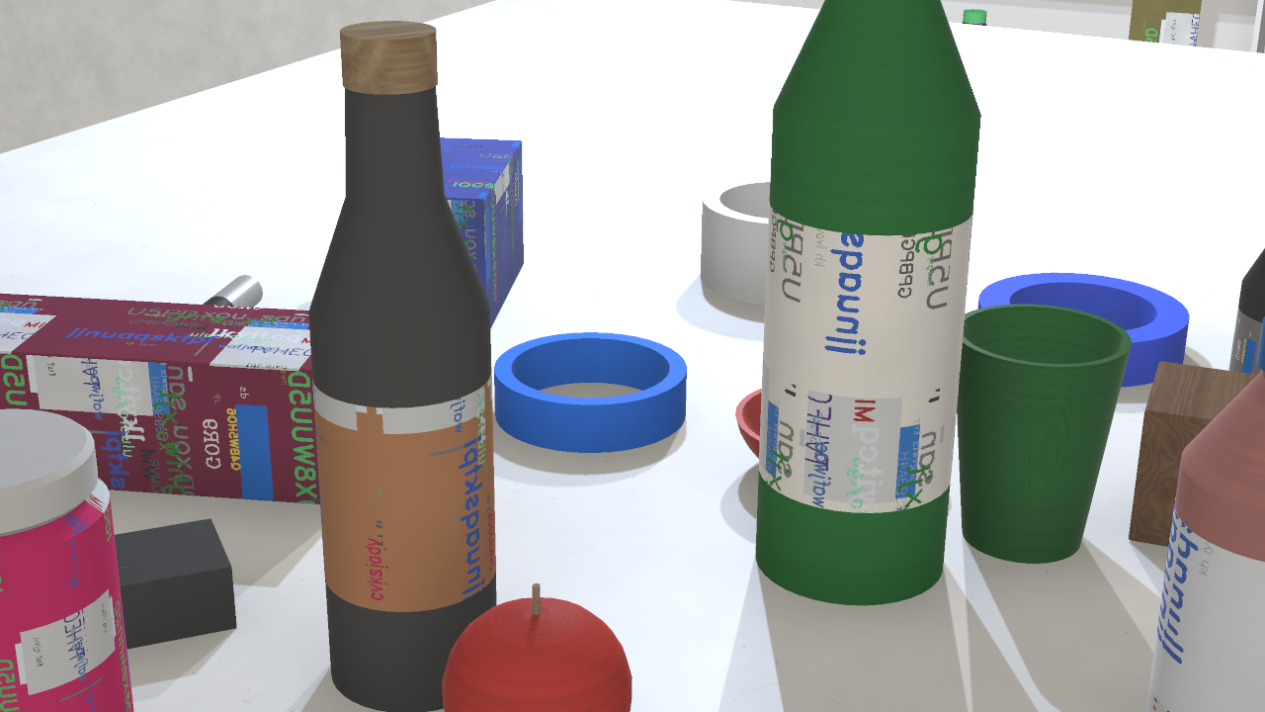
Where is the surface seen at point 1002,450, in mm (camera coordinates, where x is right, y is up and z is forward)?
(146, -37, 695)

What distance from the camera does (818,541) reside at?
0.68 metres

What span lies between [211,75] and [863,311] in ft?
10.17

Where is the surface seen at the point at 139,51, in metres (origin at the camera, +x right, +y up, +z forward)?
(-1.004, 0.619, 3.590)

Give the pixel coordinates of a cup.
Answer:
[1034, 425]

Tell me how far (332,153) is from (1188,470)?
0.86 meters

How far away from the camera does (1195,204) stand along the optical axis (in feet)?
3.90

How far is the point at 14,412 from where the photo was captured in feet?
1.79

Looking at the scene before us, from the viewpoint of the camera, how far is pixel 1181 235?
1.12 m

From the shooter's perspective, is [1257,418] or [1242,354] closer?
[1257,418]

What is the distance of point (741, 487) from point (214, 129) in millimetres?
718

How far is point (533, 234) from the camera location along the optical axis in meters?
1.11

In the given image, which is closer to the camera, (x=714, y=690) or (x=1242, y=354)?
(x=714, y=690)

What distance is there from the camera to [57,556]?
20.07 inches

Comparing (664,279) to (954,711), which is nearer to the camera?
(954,711)

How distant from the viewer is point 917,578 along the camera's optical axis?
686 millimetres

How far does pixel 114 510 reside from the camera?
751mm
